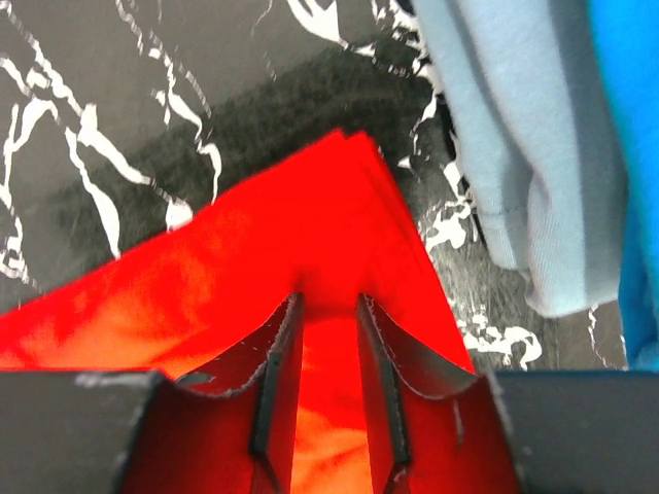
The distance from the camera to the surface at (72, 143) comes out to 5.7 inches.
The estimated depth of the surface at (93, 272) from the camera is 6.0 inches.
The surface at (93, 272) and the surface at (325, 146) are 4.0 inches apart.
